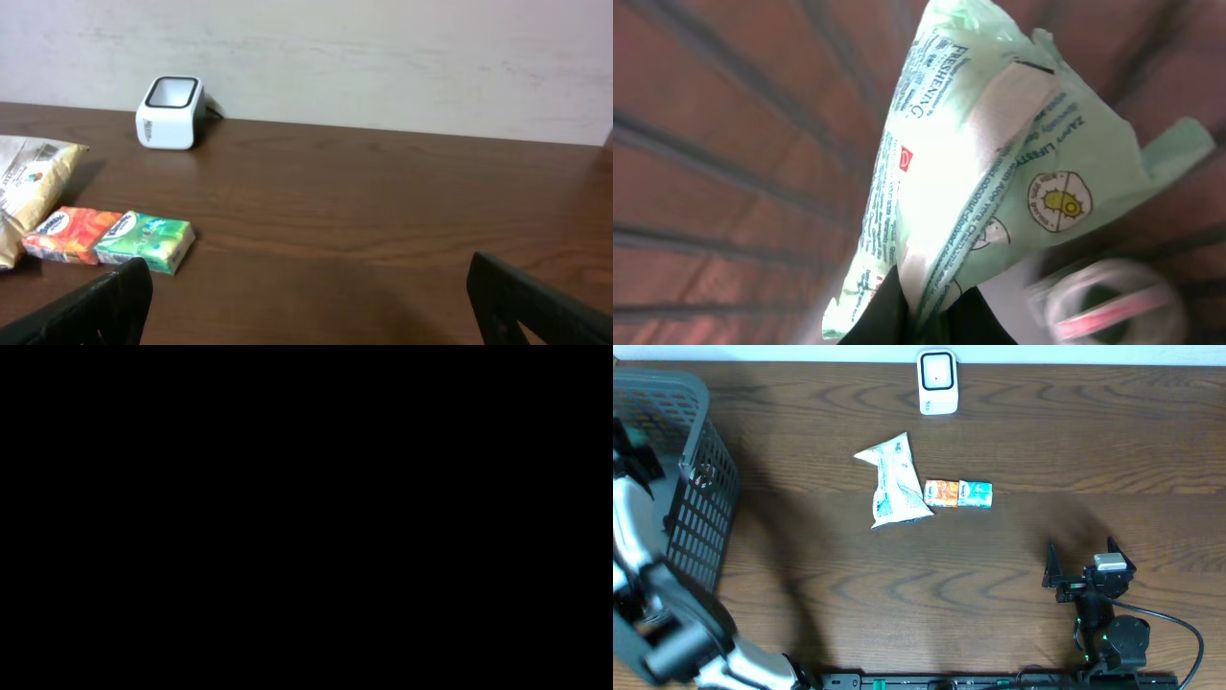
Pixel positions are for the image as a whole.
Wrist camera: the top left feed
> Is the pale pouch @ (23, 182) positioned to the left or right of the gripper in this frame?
Hmm, left.
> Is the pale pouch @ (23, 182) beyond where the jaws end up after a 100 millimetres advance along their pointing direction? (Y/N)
Y
